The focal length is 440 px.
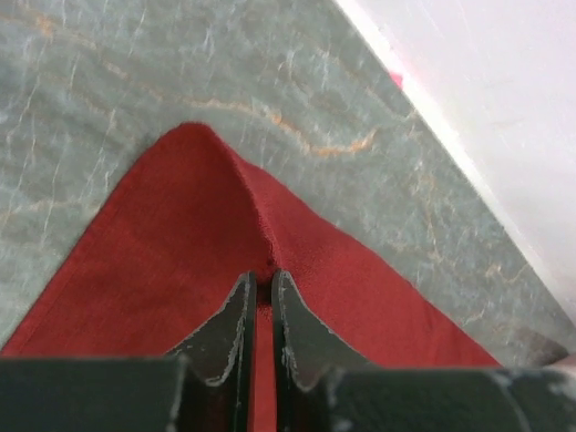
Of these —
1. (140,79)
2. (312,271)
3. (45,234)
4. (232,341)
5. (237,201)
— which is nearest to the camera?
(232,341)

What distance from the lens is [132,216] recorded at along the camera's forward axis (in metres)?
0.267

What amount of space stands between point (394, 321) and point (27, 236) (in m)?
0.308

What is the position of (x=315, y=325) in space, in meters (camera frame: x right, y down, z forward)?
(0.006, 0.025, 0.099)

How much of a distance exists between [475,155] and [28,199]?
42.4 centimetres

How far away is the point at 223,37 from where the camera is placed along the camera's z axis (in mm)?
302

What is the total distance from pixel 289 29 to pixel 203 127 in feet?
0.364

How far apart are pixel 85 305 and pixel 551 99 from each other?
388 mm

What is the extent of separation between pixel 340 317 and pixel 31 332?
0.736 ft

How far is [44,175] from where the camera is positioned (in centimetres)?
23.8

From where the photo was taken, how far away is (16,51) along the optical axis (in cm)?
22.8

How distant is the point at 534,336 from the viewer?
618 millimetres

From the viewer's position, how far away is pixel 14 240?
231mm

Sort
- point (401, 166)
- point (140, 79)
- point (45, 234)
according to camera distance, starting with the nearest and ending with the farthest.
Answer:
point (45, 234)
point (140, 79)
point (401, 166)

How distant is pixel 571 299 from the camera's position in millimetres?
660

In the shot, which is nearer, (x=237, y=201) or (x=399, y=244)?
(x=237, y=201)

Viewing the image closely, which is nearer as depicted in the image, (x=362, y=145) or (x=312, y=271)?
(x=312, y=271)

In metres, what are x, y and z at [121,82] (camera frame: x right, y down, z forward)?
(-0.102, -0.081, 0.262)

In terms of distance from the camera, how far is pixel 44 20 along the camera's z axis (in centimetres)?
23.6

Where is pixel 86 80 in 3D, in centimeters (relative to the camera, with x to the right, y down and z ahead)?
(-11.8, -7.9, 25.0)

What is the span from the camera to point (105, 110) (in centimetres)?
25.7

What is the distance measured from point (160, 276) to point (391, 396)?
0.854 feet

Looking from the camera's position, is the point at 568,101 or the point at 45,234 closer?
the point at 45,234
